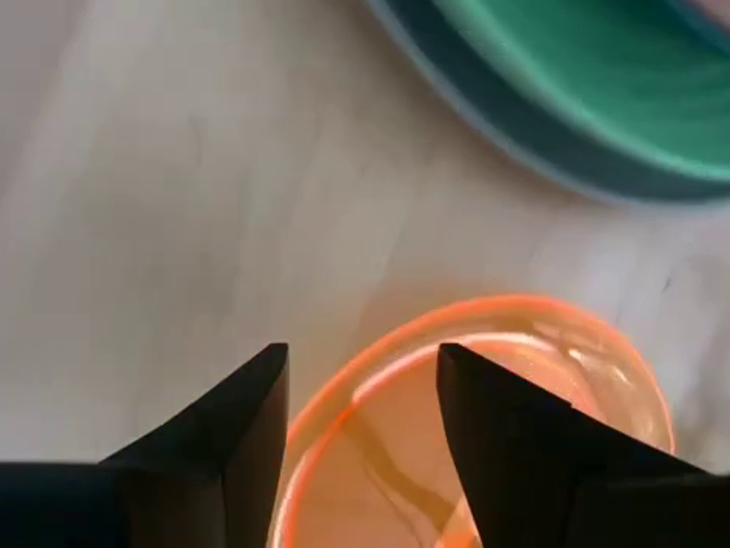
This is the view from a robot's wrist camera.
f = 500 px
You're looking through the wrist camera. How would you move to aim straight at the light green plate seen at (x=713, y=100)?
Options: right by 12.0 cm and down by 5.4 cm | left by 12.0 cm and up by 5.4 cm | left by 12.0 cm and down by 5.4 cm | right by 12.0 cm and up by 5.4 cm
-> right by 12.0 cm and up by 5.4 cm
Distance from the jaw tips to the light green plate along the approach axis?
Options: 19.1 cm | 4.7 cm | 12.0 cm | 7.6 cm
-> 7.6 cm
